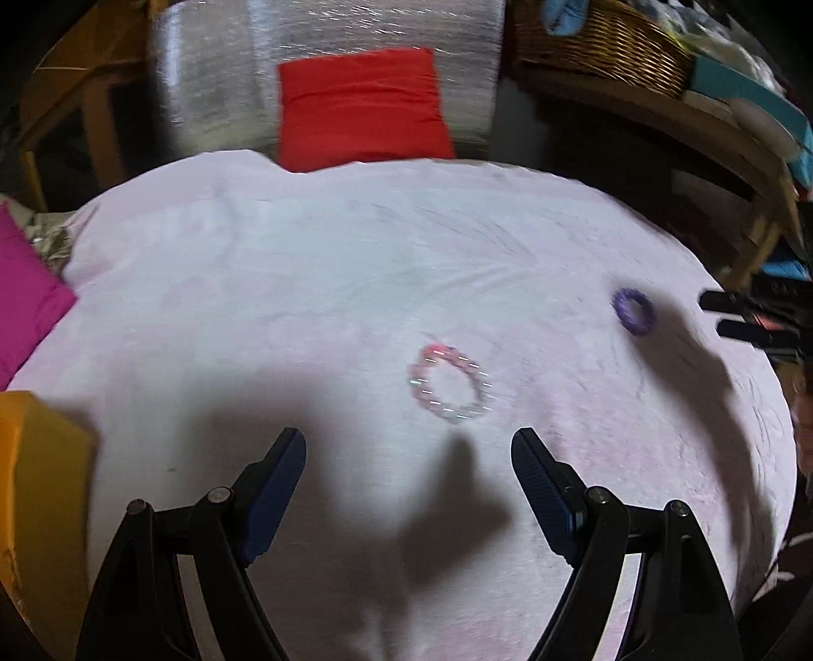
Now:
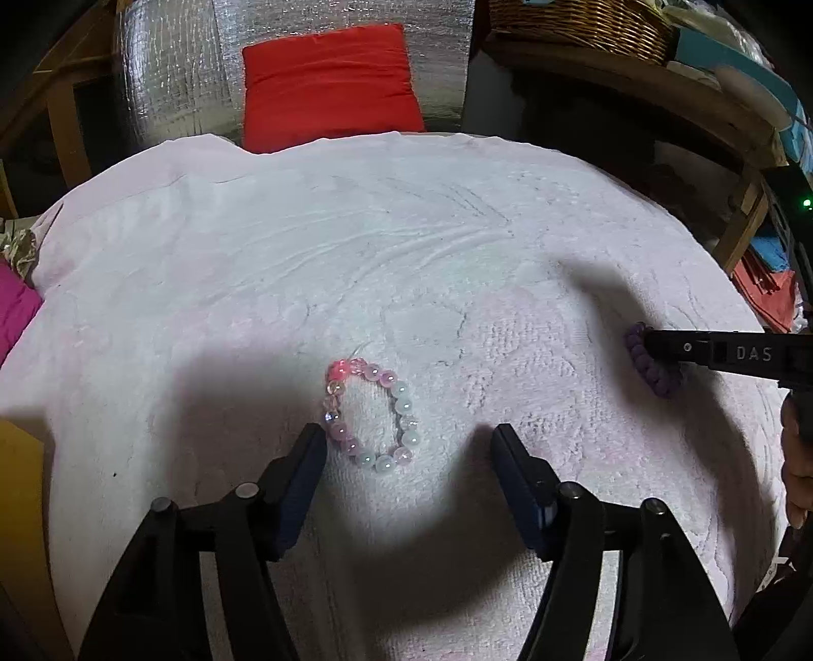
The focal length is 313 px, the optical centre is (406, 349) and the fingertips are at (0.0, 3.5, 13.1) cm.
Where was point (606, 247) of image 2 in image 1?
[622, 282]
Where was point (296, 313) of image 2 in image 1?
[356, 335]
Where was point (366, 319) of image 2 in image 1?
[415, 344]
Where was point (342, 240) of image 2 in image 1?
[389, 270]
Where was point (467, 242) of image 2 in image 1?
[500, 278]
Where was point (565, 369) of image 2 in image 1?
[577, 391]
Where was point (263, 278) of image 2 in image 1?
[320, 300]
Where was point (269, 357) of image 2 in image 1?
[332, 372]
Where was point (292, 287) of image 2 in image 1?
[349, 311]
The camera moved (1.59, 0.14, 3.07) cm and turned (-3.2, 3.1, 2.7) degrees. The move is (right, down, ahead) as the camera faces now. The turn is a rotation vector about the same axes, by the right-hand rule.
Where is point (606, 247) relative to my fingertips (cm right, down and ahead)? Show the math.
Match in image 1: (622, 282)
Lens distortion: too large to triangulate
Depth by eye ≈ 22.9 cm
Right of the camera ≈ 18.1 cm
Down from the camera ≈ -9.2 cm
Offset = (right, down, depth) - fingertips = (18.1, -9.2, 22.9) - (0.0, 3.5, 13.1) = (18.1, -12.7, 9.8) cm
Would closing now pinch that exact spot? no
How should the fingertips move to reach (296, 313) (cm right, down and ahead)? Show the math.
Match in image 1: (356, 335)
Lens distortion: too large to triangulate
Depth by eye ≈ 16.0 cm
Right of the camera ≈ -5.9 cm
Down from the camera ≈ -1.9 cm
Offset = (right, down, depth) - fingertips = (-5.9, -1.9, 16.0) - (0.0, 3.5, 13.1) = (-5.9, -5.4, 2.9) cm
Would closing now pinch that exact spot? no
